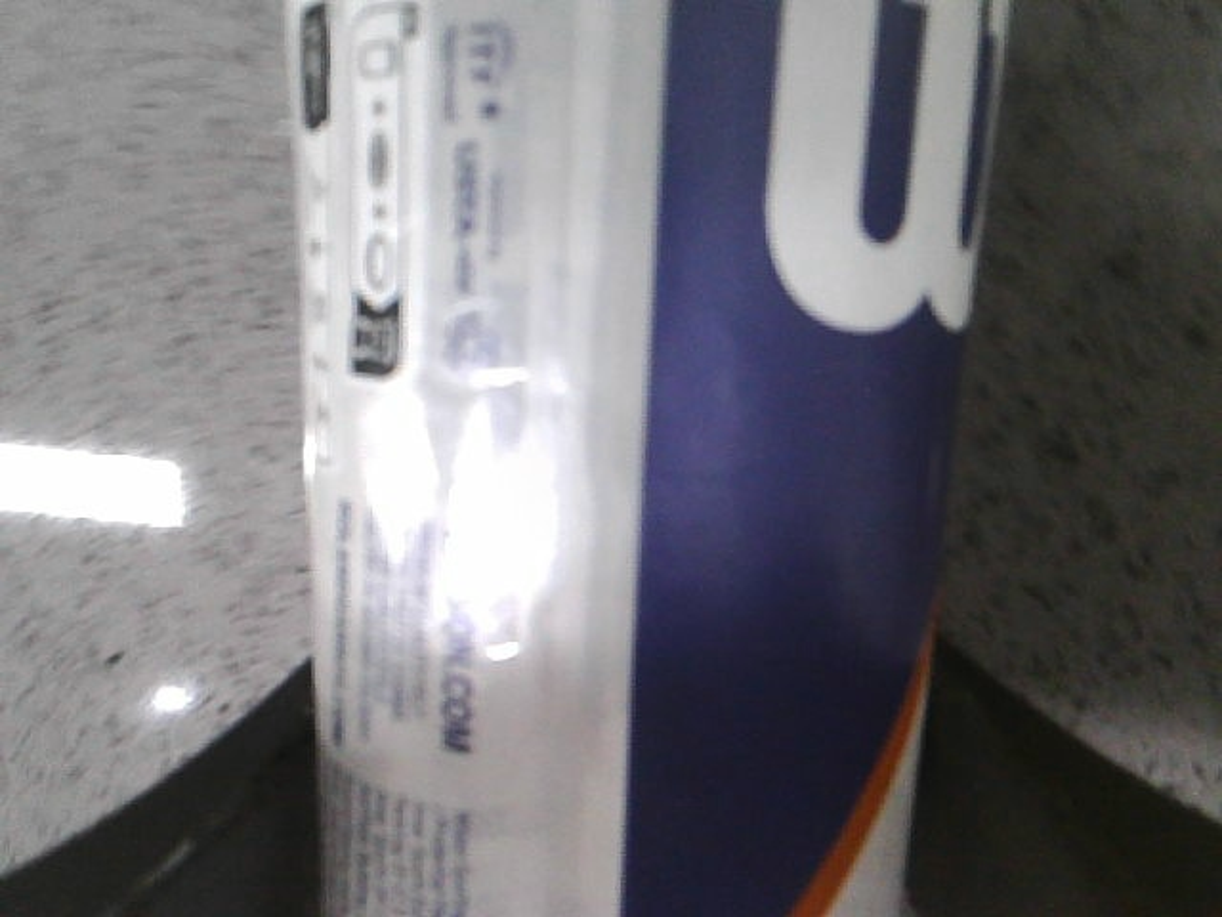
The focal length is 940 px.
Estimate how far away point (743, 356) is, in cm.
7.6
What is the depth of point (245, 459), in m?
0.20
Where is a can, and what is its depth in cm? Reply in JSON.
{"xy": [631, 480], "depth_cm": 7.6}
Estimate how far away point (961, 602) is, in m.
0.16
